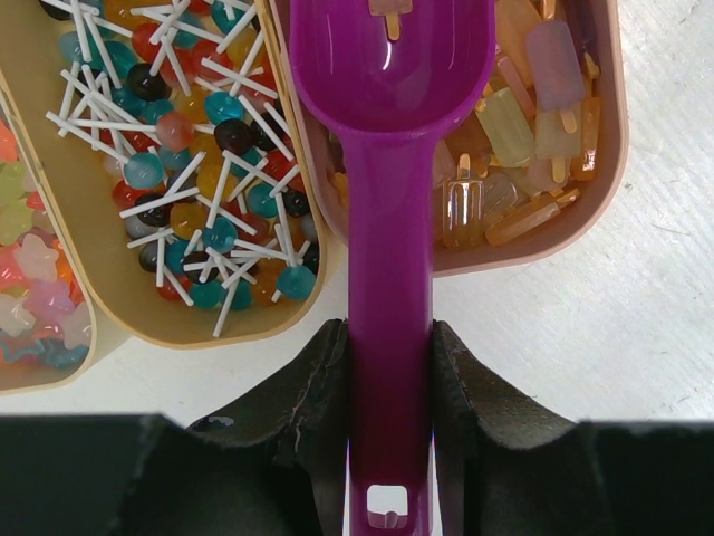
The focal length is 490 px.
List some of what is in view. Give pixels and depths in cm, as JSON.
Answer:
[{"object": "magenta scoop", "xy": [391, 223], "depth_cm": 12.4}]

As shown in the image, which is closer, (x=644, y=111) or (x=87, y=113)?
(x=644, y=111)

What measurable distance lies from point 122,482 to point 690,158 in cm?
21.0

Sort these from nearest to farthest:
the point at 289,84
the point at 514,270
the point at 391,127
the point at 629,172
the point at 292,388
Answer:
the point at 292,388
the point at 391,127
the point at 289,84
the point at 629,172
the point at 514,270

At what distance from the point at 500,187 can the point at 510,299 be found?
0.06m

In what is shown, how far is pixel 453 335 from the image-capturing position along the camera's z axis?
12.6cm

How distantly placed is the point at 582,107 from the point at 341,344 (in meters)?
0.11

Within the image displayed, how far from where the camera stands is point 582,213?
0.16m

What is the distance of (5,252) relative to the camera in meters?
0.22

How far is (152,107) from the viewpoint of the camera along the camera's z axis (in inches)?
7.75

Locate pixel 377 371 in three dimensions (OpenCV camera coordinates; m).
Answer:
(0.005, 0.026, 0.123)

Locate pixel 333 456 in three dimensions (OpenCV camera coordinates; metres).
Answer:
(-0.004, 0.036, 0.093)

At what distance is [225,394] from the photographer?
0.841 feet

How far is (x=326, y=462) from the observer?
0.277 feet

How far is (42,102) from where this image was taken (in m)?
0.19

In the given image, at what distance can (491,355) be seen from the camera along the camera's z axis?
21.8cm

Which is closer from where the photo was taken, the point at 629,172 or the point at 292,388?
the point at 292,388
